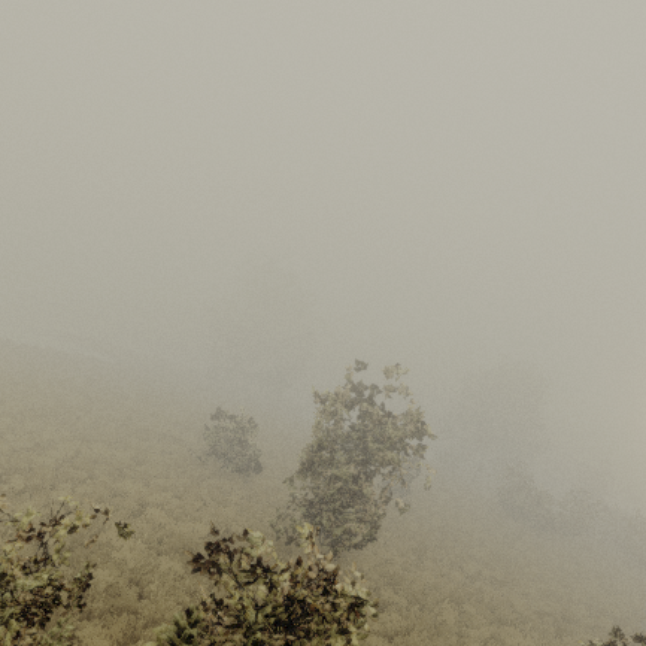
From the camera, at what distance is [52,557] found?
5467 mm

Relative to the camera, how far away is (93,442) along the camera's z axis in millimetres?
20035

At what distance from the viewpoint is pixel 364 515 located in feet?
45.6

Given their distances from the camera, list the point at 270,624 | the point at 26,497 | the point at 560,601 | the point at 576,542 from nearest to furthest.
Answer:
the point at 270,624 < the point at 26,497 < the point at 560,601 < the point at 576,542

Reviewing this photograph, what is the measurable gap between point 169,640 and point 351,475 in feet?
28.3

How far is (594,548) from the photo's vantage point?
34.0m

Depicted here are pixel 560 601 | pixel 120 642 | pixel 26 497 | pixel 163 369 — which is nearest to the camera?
pixel 120 642

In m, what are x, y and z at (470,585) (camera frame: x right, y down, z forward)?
(5.94, 10.59, 17.91)

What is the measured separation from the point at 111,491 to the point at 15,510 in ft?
12.2

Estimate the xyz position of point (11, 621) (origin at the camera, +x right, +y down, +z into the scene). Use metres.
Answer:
(-3.01, 2.93, 4.67)

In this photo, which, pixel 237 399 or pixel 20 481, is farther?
pixel 237 399

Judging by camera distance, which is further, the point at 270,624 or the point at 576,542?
the point at 576,542

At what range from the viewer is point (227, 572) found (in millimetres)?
6685

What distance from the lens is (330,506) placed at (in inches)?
570
